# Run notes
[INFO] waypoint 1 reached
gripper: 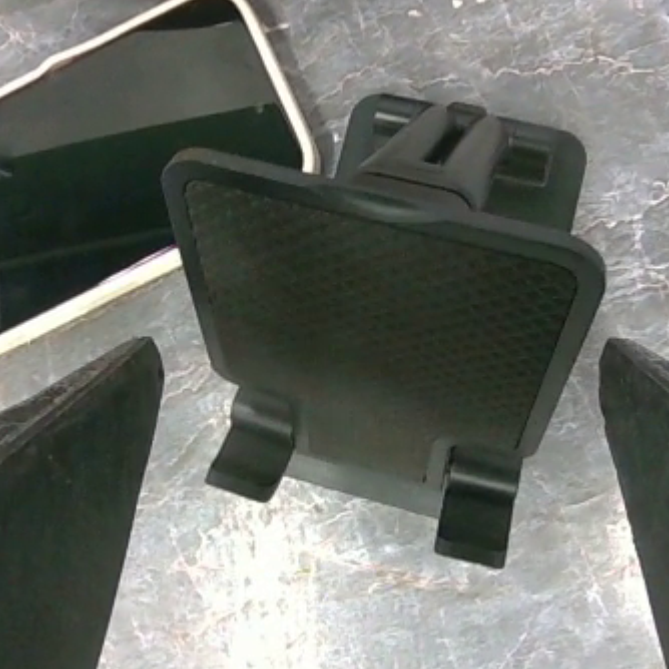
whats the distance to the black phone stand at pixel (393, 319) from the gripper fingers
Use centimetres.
I'd put it at 2.1 centimetres.
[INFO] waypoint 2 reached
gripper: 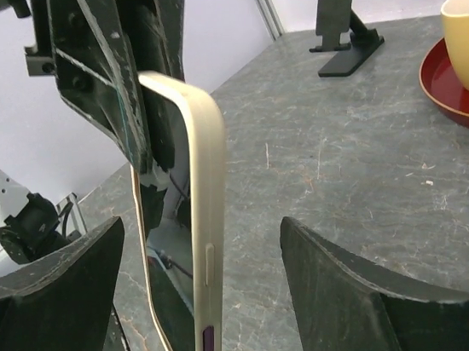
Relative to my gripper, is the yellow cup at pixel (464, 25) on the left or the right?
Right, I think.
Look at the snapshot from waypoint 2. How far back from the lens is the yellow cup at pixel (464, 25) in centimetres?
The yellow cup at pixel (464, 25) sits about 33.9 centimetres away.
